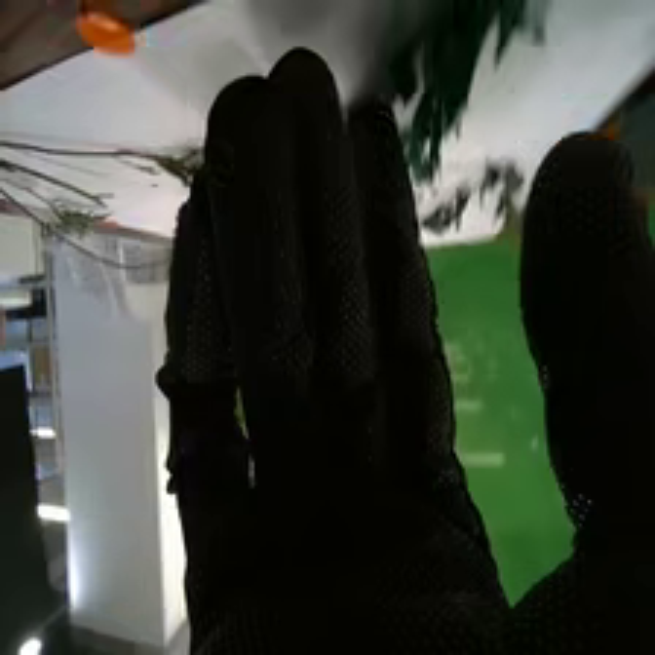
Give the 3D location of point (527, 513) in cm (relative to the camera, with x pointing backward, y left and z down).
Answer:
(-128.2, -77.1, 41.4)

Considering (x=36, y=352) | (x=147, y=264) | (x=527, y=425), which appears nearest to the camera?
(x=527, y=425)

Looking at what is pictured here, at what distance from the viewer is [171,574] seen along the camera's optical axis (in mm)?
2948

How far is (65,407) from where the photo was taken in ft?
9.678

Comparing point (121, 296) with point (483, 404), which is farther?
point (121, 296)

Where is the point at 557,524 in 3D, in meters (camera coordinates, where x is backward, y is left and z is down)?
(-1.261, -0.872, 0.433)

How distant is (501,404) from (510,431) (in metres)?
0.066

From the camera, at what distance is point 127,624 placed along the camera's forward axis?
2.935 meters

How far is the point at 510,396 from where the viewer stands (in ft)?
4.234

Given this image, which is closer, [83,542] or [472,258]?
[472,258]

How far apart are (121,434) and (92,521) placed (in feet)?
1.924

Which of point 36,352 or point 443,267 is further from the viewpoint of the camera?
point 36,352

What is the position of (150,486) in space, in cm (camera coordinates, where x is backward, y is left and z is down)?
(-282.1, 154.8, 78.2)

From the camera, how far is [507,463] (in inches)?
50.94

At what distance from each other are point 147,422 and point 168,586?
856 mm

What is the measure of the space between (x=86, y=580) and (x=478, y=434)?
3.468m

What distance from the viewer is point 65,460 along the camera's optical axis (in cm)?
297.8

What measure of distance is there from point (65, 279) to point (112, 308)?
50.0 centimetres

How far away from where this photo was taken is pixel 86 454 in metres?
2.931

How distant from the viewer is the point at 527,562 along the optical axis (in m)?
1.290

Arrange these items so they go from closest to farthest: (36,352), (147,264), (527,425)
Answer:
1. (527,425)
2. (147,264)
3. (36,352)

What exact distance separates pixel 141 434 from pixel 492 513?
271.7 centimetres

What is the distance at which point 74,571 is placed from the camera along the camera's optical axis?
9.927ft
